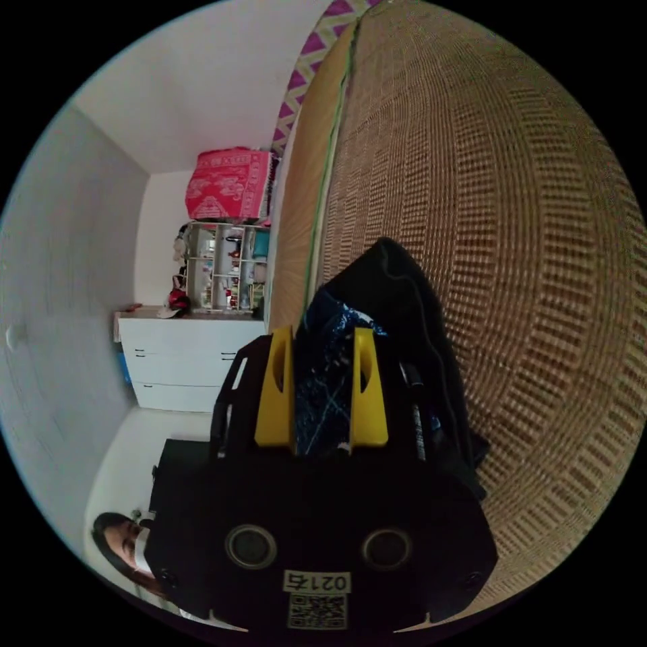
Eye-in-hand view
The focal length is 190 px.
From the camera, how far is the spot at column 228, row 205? 66.7 in
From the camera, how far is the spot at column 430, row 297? 4.7 in
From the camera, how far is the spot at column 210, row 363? 79.5 in
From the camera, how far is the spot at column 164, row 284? 80.2 in
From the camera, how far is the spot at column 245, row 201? 67.1 in
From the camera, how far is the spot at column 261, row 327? 84.4 in
